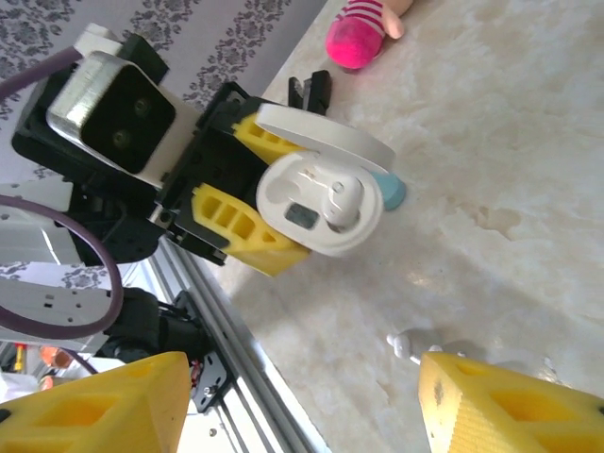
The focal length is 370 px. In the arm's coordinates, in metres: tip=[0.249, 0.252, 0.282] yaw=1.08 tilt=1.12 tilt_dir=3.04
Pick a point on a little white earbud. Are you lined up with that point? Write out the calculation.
Little white earbud: pixel (341, 207)
Spot straight below the gripper: (526, 421)
Offset right in the image: about -0.002 m
Offset up in the image: about 0.066 m
Image right, in the arm's axes = (cos(yaw), sin(yaw)) = (cos(1.08), sin(1.08)) = (0.471, 0.882)
Image up, in the arm's axes = (-sin(yaw), cos(yaw)) = (-0.882, 0.471)
Move = offset right * image right + offset up * image up = -0.002 * (0.471, 0.882) + 0.066 * (-0.882, 0.471) = (-0.059, 0.029) m
New position = tip + move = (0.249, 0.252) + (-0.059, 0.029) = (0.190, 0.281) m
Length of the move = sqrt((-0.059)^2 + 0.029^2) = 0.066 m
Lined up (within 0.02 m)? 0.066 >= 0.02, so no
